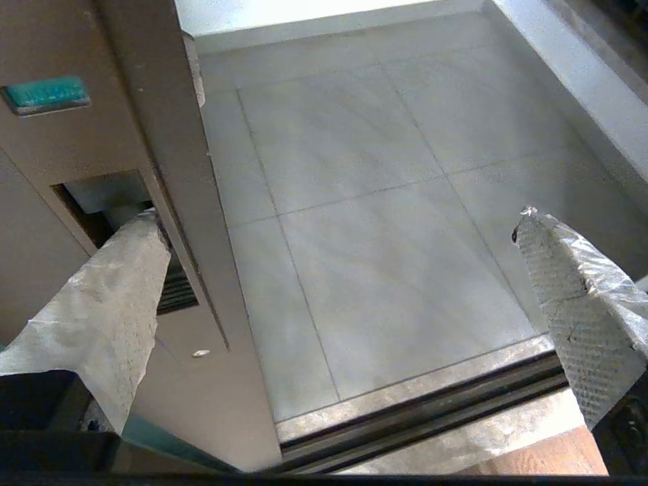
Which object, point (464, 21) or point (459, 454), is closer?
point (459, 454)

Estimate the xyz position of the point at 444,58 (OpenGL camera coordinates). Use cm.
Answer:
(45.9, 70.5, -169.4)

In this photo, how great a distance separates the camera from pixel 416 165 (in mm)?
1480

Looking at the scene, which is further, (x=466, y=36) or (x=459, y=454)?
(x=466, y=36)

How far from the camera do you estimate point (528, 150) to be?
153.5 cm

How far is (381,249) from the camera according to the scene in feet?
4.413

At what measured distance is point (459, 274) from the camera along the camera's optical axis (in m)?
1.331

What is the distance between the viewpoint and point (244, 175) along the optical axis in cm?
142.8

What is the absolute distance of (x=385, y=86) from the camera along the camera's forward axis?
5.318 ft

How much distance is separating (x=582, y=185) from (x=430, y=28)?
32.95 inches

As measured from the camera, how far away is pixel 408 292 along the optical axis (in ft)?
4.252

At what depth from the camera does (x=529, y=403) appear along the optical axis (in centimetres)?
116.4

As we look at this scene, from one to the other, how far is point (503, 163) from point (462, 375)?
739 mm

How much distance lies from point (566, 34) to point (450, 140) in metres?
0.548

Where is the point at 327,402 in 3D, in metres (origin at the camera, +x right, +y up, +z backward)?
(0.008, -0.422, -1.153)

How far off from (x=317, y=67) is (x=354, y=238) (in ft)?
2.326

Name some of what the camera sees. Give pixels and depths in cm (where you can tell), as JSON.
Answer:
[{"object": "recessed handle", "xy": [102, 203]}, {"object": "track", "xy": [416, 412], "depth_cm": 113.0}]
